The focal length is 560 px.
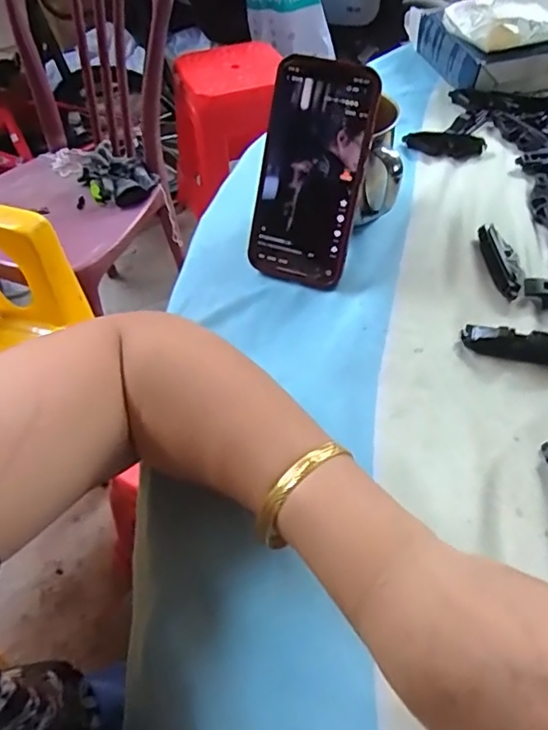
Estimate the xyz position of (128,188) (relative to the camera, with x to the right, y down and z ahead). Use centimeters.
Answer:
(-30.6, -38.1, 119.4)

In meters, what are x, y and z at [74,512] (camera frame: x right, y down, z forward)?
(-0.400, 0.293, 1.236)

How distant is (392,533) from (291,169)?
10.97 inches

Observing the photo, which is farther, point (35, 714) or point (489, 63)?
point (489, 63)

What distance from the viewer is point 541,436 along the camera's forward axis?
33.6 centimetres

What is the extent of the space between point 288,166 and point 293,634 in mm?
304

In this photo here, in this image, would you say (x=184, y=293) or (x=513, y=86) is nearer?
(x=184, y=293)

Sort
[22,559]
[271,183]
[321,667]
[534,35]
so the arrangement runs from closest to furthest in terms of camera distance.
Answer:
[321,667]
[271,183]
[534,35]
[22,559]

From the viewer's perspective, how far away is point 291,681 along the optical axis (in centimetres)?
27.2

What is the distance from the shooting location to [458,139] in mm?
525

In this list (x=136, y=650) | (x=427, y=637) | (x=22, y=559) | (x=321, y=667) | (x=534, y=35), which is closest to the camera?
(x=427, y=637)

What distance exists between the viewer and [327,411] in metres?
0.354

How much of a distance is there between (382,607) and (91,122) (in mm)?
2206

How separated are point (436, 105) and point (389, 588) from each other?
0.556 m

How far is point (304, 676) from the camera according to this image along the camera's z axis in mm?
272

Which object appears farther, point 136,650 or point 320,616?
point 136,650

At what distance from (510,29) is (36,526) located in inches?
24.95

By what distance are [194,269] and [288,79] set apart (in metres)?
0.167

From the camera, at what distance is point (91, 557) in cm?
116.8

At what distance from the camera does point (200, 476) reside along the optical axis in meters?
0.292

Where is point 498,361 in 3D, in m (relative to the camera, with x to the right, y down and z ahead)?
(0.155, -0.002, 0.373)

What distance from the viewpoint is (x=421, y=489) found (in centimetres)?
31.9

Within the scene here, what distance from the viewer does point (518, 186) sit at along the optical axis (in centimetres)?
49.4
